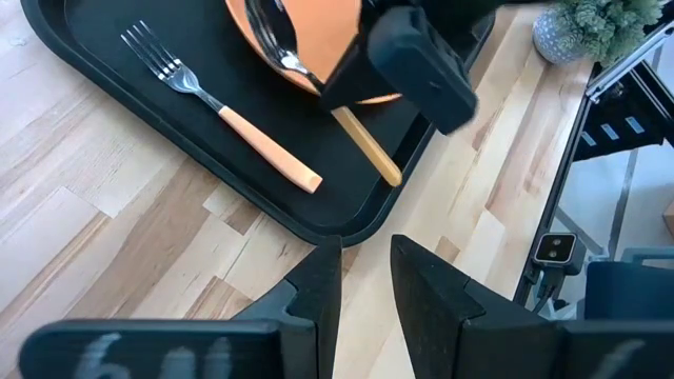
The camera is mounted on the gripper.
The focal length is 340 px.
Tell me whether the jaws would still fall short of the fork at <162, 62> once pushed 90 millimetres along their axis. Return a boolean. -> True
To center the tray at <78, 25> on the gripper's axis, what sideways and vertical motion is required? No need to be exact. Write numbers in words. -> Left by two hundred twenty-two millimetres / up by eighty-nine millimetres
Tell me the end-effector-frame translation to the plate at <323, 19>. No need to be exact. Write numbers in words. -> Left by twenty-eight millimetres / up by one hundred seven millimetres / forward by three hundred sixteen millimetres
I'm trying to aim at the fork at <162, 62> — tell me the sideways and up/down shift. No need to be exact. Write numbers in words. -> Left by one hundred sixty-five millimetres / up by sixty-two millimetres
